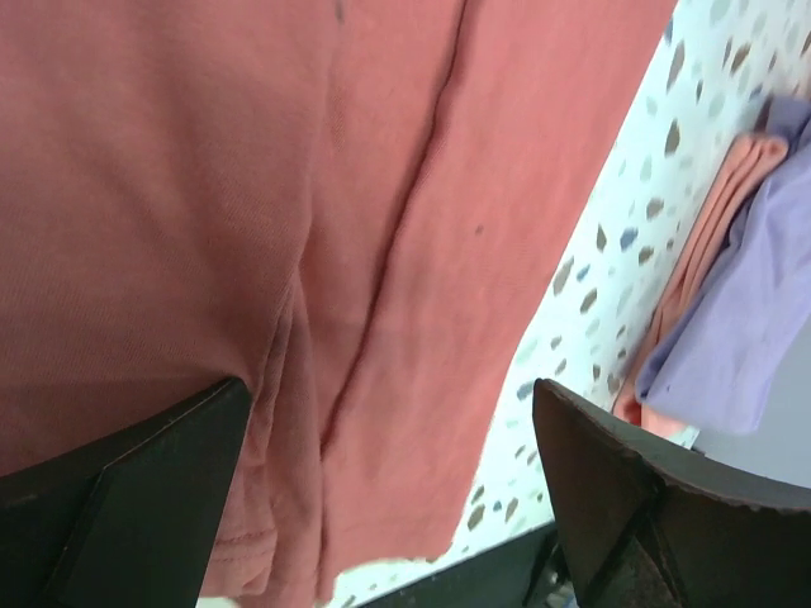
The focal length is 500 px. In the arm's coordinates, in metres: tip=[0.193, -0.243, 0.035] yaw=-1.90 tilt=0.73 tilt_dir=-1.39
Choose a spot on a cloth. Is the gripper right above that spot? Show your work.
Cloth: pixel (317, 202)
Going straight down, the gripper lands at: (337, 347)
Error right in the picture ≈ -0.003 m
Error up in the picture ≈ 0.052 m
Picture right, in the arm's axes = (cos(yaw), sin(yaw)) = (cos(-1.90), sin(-1.90)) = (-0.323, -0.946)
Picture up, in the arm's axes = (-sin(yaw), cos(yaw)) = (0.946, -0.323)
Move = error right * picture right + error up * picture up = -0.003 * (-0.323, -0.946) + 0.052 * (0.946, -0.323) = (0.050, -0.014) m
Goal = tip + move = (0.193, -0.243) + (0.050, -0.014) = (0.243, -0.257) m
Length of the move = sqrt(0.050^2 + (-0.014)^2) = 0.052 m
Lined up (within 0.02 m)? 0.052 >= 0.02, so no
